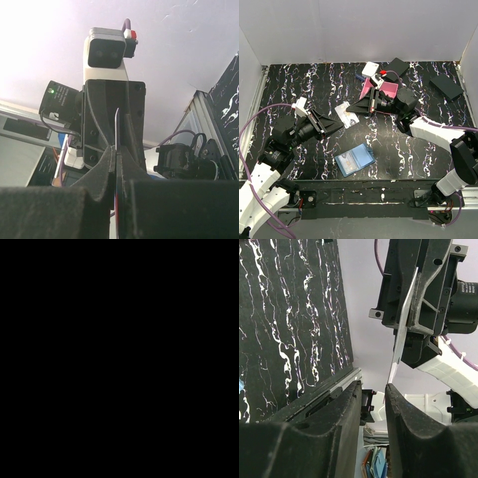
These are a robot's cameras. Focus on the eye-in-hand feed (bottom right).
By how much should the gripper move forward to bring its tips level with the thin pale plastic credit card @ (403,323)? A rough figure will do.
3 in.
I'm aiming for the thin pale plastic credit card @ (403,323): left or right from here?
Right.
